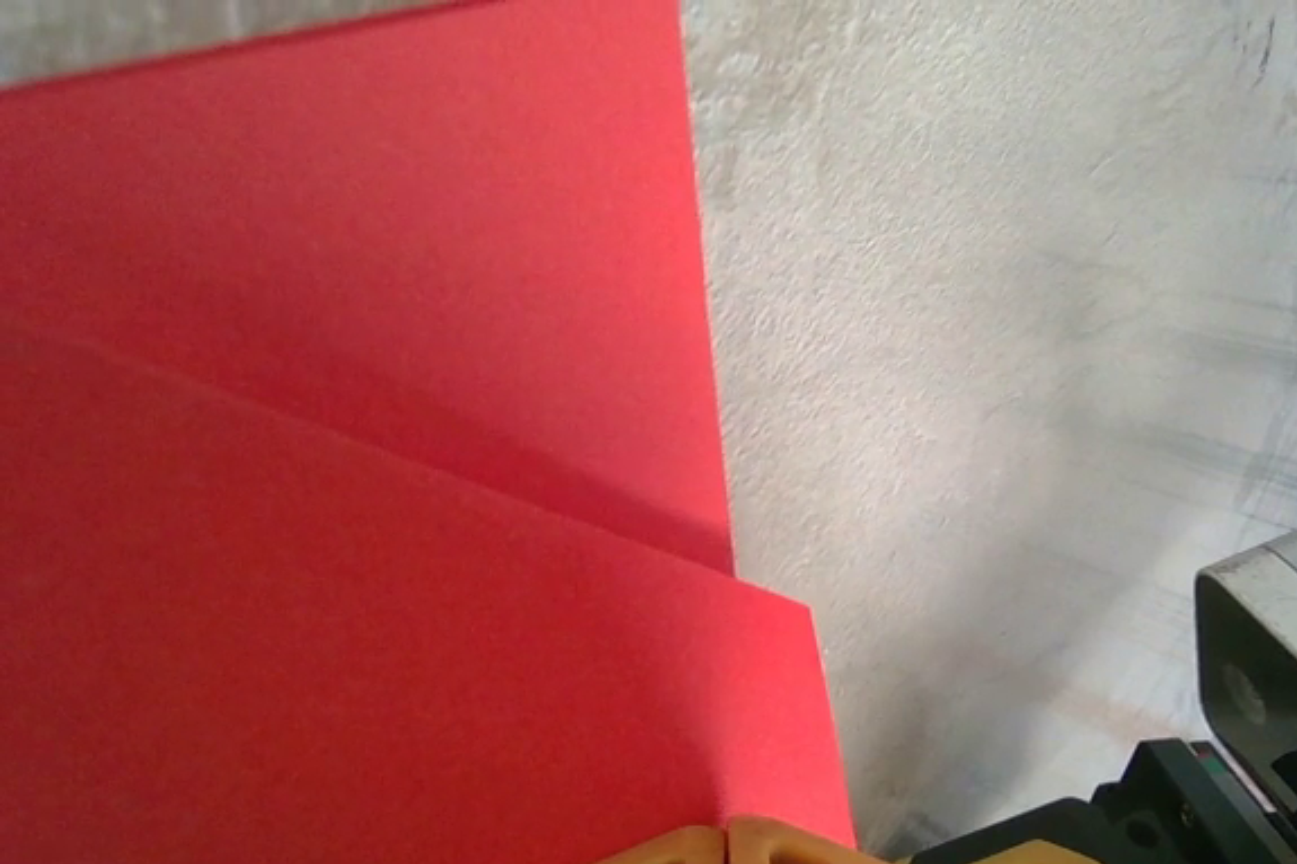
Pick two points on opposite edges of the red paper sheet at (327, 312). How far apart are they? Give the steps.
Actual size ~ 4.8 cm
Edges: (67, 338), (702, 276)
Size in pixels = sqrt((702 - 67)**2 + (338 - 276)**2) = 638 px
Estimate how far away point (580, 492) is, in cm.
7.8
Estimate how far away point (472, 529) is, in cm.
6.6
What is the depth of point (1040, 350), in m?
0.15
